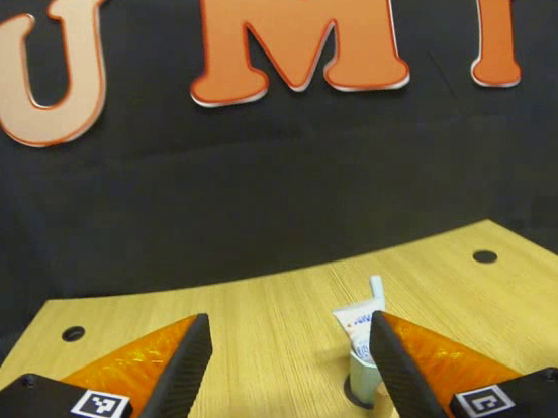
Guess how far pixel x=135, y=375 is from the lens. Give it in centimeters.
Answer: about 8.4 cm
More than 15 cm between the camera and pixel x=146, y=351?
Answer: no
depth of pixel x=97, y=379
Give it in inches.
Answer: about 3.0 in
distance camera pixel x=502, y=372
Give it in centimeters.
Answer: about 7.1 cm
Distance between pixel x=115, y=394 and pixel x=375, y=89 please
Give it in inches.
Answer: about 18.7 in
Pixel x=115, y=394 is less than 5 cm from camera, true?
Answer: no
